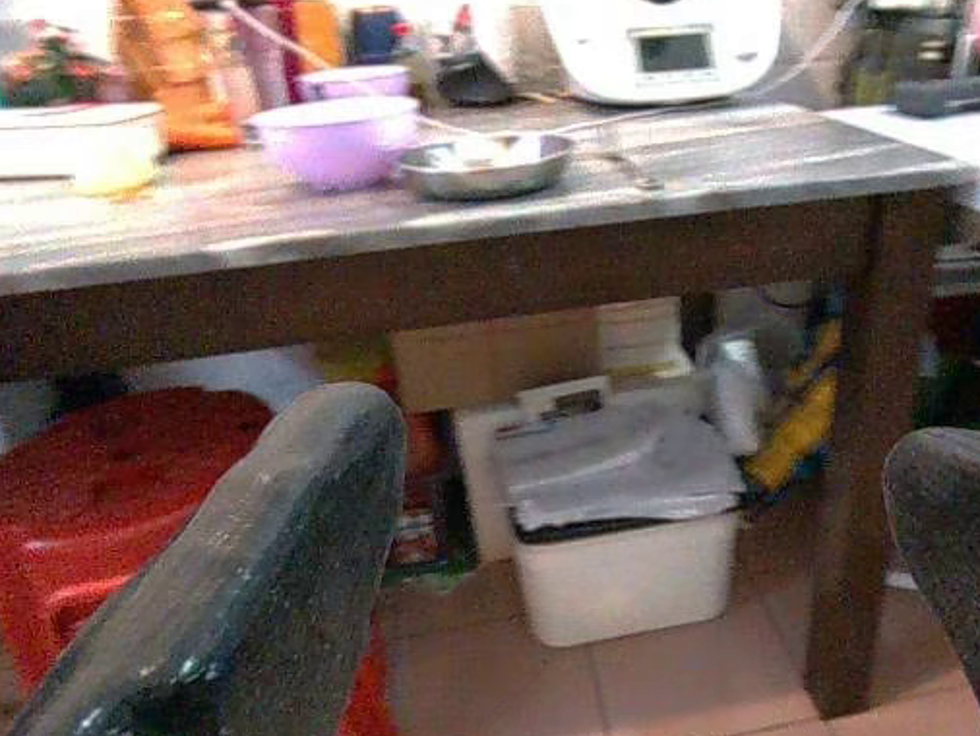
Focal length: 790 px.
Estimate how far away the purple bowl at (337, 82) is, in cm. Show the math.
Real span ≈ 13.5 cm
Edges: (297, 85), (409, 79)
Span in the image = √((409 - 297)² + (85 - 79)²) = 112 px
Distance = focal length · real span / span in the image = 790 · 13.5 / 112 = 95.2 cm
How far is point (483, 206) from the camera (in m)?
0.609
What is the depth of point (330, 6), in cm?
103.9
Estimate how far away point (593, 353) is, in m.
1.209
